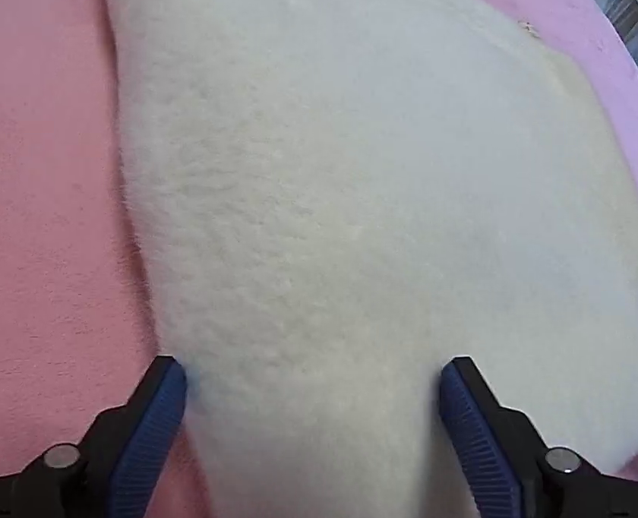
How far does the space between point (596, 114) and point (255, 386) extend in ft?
0.887

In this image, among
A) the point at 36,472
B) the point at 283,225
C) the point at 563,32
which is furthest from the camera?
the point at 563,32

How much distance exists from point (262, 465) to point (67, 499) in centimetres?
5.2

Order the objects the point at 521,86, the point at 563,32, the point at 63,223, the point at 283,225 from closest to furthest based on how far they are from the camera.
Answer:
the point at 283,225 → the point at 63,223 → the point at 521,86 → the point at 563,32

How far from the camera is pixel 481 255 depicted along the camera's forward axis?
149 millimetres

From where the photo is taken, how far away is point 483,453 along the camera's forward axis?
82 millimetres

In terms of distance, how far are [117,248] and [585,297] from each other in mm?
187

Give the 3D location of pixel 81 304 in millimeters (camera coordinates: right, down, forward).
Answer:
(-85, 17, 151)

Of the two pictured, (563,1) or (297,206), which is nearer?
(297,206)

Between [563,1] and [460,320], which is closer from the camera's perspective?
[460,320]

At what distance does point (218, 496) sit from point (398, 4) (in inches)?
8.80

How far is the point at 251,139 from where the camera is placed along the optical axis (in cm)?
13.3

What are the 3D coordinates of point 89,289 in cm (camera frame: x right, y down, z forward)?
(-8.3, 1.2, 15.4)

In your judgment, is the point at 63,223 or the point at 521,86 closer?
the point at 63,223

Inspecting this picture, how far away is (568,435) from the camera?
5.42 inches

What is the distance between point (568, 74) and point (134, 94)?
0.878 feet

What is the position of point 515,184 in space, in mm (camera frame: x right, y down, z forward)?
(80, -30, 176)

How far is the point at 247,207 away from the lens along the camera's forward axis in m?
0.126

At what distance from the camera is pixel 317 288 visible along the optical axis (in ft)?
0.397

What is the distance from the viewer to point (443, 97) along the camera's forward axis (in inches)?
7.11

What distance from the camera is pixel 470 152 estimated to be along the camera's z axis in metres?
0.171

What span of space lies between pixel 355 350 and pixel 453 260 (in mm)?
47

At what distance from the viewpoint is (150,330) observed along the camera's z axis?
6.20 inches
